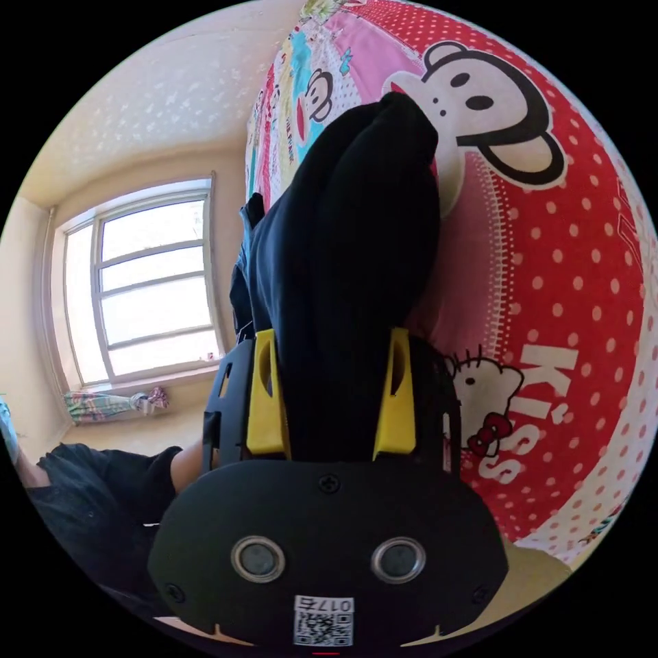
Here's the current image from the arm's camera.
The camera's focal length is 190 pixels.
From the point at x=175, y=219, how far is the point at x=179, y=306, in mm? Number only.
825
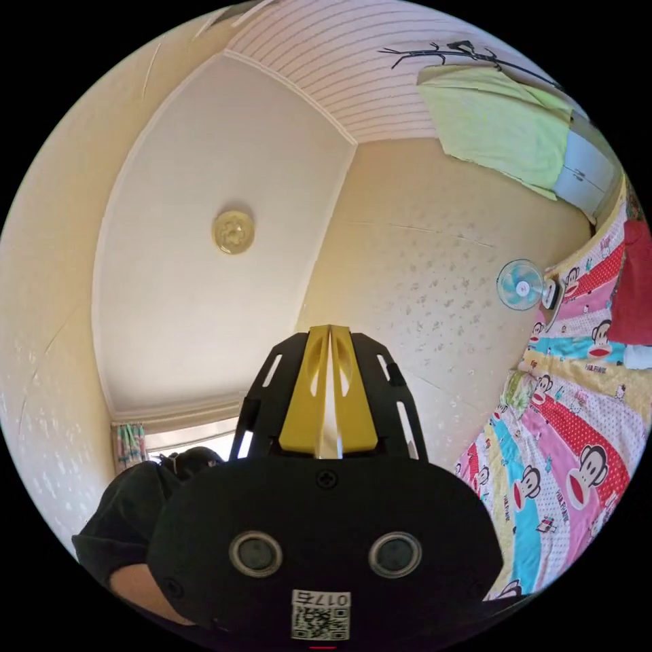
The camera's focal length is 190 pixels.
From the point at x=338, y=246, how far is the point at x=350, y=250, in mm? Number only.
193
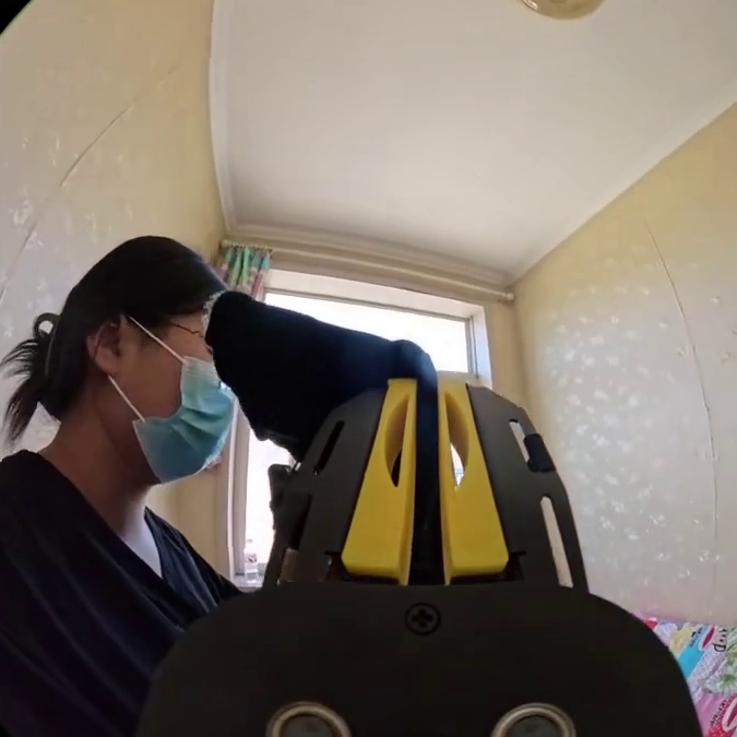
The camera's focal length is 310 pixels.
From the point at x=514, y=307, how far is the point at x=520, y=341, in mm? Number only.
317
